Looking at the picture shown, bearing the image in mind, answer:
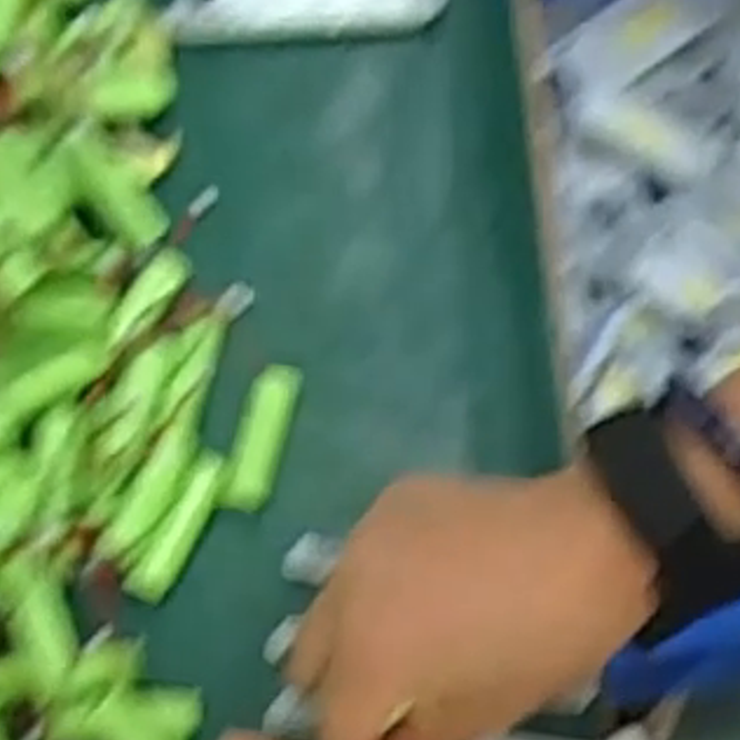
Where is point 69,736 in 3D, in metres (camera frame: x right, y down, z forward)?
(-0.099, 0.120, 0.454)

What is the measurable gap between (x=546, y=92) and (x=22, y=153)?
13.03 inches

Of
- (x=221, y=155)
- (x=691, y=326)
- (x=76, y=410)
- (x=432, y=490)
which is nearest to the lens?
(x=432, y=490)

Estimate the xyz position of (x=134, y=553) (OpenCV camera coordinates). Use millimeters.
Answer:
(-79, 62, 470)

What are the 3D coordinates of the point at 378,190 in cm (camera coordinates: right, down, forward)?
(0.3, -6.7, 55.5)

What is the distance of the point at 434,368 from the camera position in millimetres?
514

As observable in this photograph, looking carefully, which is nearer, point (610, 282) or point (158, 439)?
point (158, 439)

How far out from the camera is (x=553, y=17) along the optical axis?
0.779 metres

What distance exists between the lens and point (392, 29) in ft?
1.898

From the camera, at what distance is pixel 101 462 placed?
0.482 m

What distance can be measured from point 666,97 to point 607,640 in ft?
1.513

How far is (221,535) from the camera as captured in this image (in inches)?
18.98

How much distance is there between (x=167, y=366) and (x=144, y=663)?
10.5cm

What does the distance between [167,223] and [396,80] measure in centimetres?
11.2

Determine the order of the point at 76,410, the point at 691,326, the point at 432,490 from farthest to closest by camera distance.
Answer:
the point at 691,326, the point at 76,410, the point at 432,490

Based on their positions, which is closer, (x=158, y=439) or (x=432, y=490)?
(x=432, y=490)

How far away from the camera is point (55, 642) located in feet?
1.494

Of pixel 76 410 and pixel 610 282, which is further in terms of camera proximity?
pixel 610 282

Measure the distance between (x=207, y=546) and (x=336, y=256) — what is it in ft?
0.411

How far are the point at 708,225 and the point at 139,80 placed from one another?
0.329 metres

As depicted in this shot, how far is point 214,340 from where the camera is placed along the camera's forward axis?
50.0 centimetres

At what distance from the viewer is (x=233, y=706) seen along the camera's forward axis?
1.514 ft

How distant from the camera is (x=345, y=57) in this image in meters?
0.582
